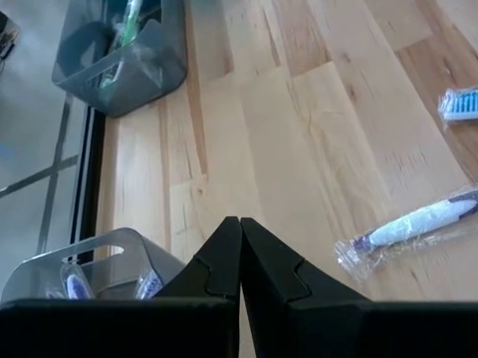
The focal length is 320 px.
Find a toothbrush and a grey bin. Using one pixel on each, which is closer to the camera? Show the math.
Toothbrush: pixel (433, 217), depth ≈ 19.8 cm
Grey bin: pixel (143, 68), depth ≈ 36.2 cm
Comparison: 19.8 < 36.2
Closer to the camera: toothbrush
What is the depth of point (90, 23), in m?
0.478
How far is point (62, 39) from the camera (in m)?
0.450
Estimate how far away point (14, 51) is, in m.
3.503
